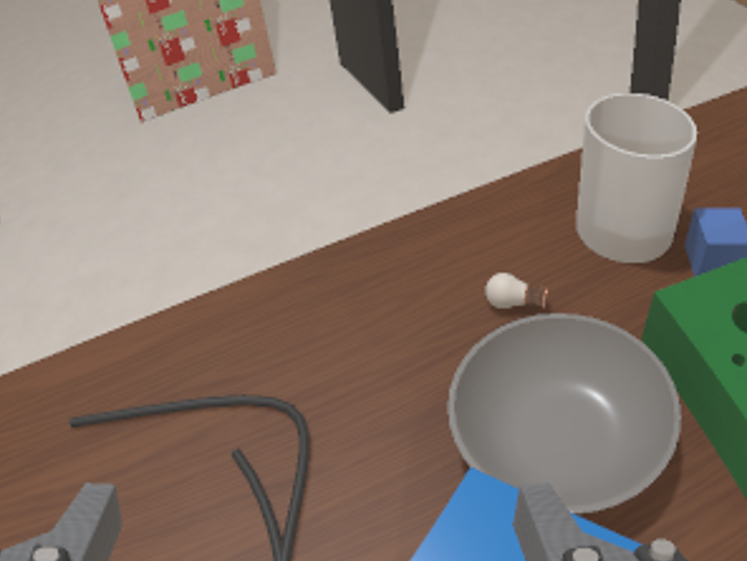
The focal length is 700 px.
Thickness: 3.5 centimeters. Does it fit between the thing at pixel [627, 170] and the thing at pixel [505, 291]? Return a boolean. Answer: true
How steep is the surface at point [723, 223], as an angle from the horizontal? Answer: 0°
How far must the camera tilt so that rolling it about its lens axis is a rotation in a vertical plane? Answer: 46°
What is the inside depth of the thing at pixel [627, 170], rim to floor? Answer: 7.5 centimeters
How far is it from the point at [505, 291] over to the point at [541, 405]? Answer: 7.0 centimeters
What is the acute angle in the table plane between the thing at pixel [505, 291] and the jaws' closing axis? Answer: 20°
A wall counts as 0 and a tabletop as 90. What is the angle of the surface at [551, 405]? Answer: 90°
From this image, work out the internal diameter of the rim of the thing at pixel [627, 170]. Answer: 6.2 centimeters
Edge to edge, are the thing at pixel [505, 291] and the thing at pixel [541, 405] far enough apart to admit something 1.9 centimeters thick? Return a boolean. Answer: true
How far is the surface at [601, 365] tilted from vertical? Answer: 43°
